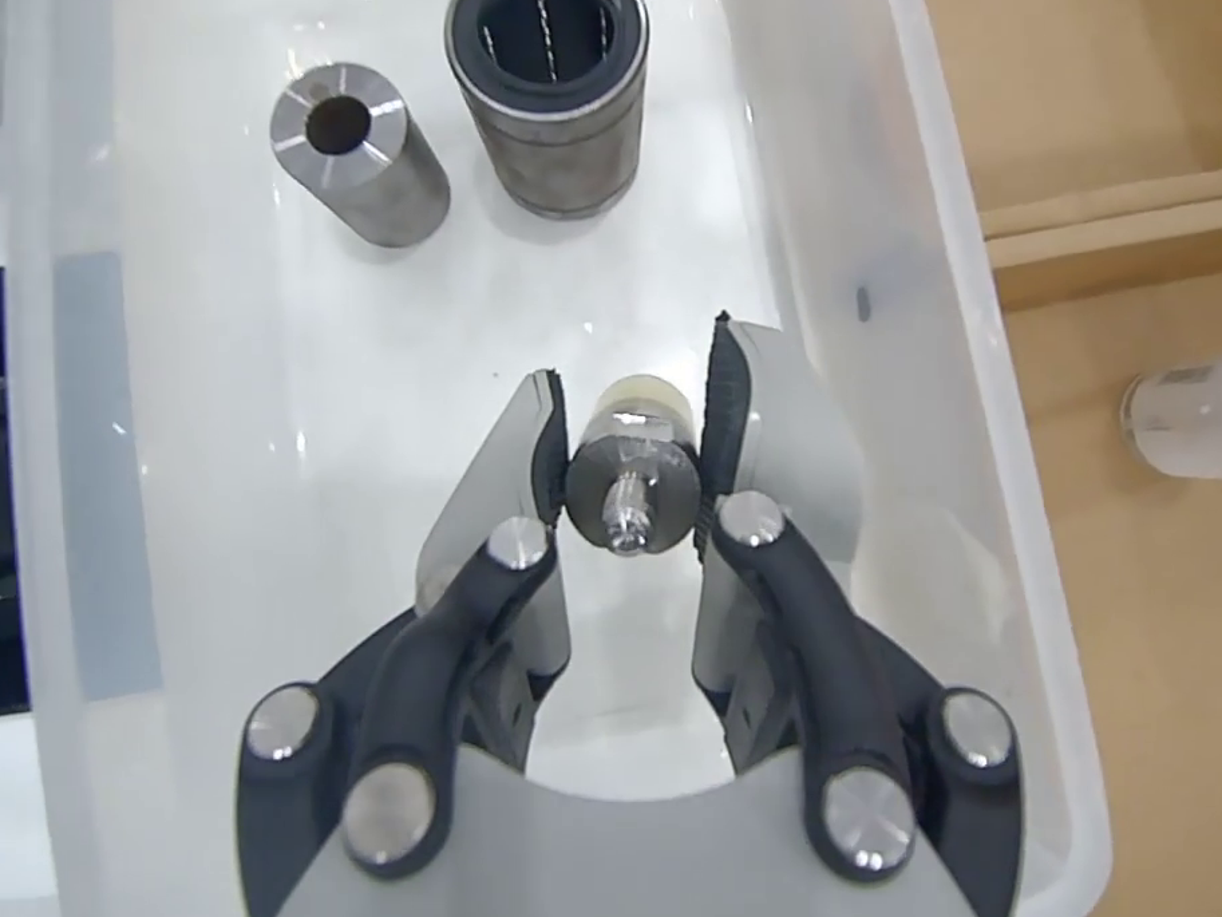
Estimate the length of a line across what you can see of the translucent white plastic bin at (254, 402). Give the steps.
Actual size ≈ 19.2 cm
Edge pixels: (15, 426), (986, 269)
Size in pixels = √((986 − 15)² + (426 − 269)²) = 984 px
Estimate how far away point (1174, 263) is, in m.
0.20
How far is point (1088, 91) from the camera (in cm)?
24.0
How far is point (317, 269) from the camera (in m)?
0.22
